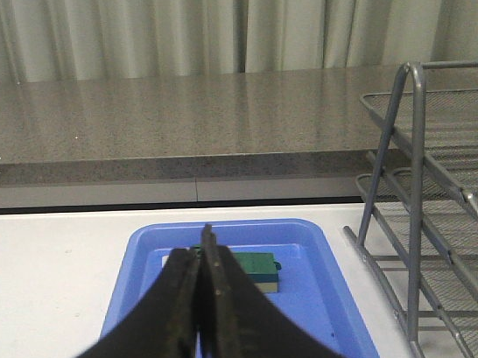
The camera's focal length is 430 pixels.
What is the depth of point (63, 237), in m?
0.669
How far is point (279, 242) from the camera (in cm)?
60.9
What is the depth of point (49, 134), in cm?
83.7
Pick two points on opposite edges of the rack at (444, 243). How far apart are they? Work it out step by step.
Actual size ~ 27.5 cm
Edges: (411, 62), (411, 352)
Apparent size = 352 - 62 = 290 px
